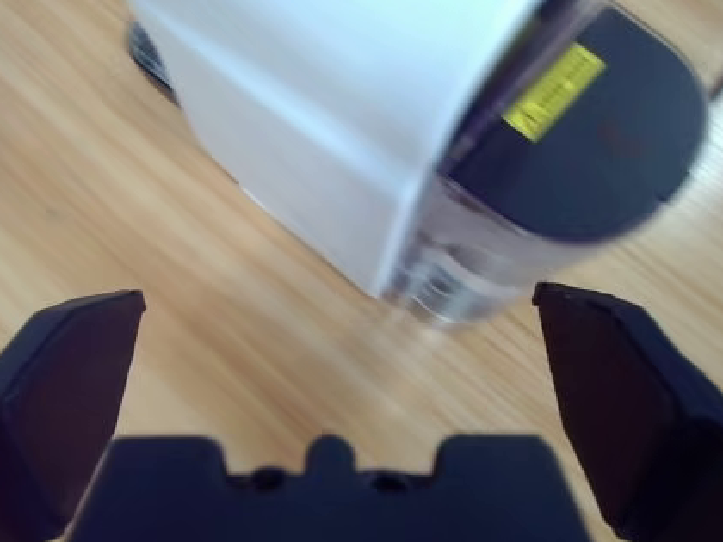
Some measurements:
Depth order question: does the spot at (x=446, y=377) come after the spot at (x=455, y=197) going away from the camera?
yes
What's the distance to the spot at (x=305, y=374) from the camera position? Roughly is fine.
approx. 32 cm
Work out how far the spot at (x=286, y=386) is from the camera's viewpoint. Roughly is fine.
approx. 32 cm
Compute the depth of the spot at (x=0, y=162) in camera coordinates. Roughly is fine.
approx. 36 cm
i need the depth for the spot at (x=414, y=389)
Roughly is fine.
approx. 32 cm
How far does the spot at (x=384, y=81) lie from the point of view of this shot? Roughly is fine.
approx. 17 cm
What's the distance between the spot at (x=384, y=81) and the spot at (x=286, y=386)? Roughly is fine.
approx. 21 cm
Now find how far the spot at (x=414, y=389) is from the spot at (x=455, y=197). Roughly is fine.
approx. 17 cm
